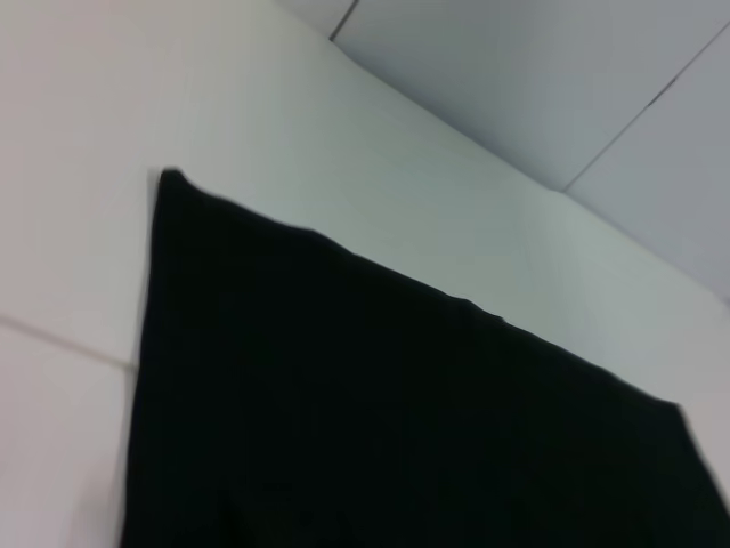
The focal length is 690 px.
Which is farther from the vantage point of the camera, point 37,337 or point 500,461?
point 500,461

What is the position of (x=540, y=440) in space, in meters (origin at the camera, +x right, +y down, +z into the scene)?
(0.122, 0.108, 0.466)

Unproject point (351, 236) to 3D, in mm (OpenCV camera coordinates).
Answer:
(-4, -31, 510)

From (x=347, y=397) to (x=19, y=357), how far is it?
0.537ft

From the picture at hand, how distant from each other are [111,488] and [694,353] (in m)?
0.73

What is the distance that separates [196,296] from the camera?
35.7 centimetres

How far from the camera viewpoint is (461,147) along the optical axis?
2.679ft

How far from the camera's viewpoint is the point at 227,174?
0.47 metres

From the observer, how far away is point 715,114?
88.3 cm

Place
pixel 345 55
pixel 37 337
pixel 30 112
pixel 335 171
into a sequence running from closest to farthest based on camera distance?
1. pixel 37 337
2. pixel 30 112
3. pixel 335 171
4. pixel 345 55

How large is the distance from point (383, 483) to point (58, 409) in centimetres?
15.8

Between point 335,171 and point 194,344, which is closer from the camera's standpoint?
point 194,344

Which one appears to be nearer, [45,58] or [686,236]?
[45,58]

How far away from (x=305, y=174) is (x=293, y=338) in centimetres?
19.2

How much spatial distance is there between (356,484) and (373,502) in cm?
1.2

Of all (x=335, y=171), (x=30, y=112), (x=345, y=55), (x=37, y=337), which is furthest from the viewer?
(x=345, y=55)

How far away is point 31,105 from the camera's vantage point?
395 millimetres

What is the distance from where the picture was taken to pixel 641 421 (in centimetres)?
58.2

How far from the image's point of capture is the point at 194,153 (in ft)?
1.51

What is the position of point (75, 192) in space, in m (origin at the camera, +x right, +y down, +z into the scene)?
(-0.147, -0.045, 0.366)

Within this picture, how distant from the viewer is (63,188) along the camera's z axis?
14.26 inches

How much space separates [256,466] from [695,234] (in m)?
0.88

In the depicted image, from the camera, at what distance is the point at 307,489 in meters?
0.32
